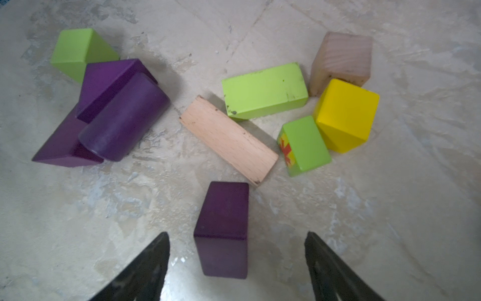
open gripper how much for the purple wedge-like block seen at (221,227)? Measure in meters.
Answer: approx. 0.029 m
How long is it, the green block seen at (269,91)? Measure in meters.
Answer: approx. 0.059 m
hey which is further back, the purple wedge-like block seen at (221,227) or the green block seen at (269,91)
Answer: the green block
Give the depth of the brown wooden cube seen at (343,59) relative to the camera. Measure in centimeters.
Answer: approx. 10.9 cm
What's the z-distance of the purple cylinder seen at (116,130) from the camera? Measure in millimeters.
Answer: approx. 116 mm
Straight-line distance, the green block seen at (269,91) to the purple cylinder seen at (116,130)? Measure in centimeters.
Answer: approx. 11.1 cm
